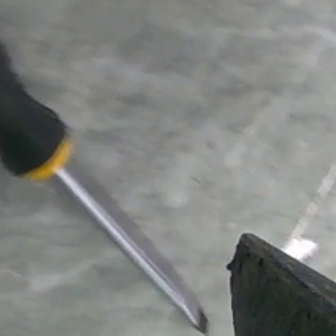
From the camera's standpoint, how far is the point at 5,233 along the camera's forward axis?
0.661 feet

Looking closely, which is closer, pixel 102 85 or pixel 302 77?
pixel 102 85

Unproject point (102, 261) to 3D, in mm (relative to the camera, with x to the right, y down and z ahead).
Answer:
(-22, 31, 221)

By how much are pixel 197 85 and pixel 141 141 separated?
0.024 m

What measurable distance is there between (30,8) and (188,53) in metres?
0.050

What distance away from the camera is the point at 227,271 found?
0.246 m

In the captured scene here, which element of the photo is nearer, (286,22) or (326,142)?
(286,22)

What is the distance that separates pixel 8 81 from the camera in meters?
0.163

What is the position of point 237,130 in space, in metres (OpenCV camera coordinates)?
(0.021, -0.012, 0.221)

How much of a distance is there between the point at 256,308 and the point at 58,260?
9.7 centimetres

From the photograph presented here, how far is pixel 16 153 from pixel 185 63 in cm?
6.0

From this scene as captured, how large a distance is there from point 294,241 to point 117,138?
0.085 metres

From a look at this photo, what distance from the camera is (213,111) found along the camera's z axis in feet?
0.703

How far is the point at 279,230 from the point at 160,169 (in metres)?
0.057

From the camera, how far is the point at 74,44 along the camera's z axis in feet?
0.607

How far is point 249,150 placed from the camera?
0.744ft

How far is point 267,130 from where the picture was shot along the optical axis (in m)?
0.227

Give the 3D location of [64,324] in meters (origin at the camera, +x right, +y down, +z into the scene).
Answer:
(-0.035, 0.053, 0.226)

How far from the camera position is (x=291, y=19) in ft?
0.695

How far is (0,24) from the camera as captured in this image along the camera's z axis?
0.173 m

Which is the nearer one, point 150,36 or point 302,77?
point 150,36
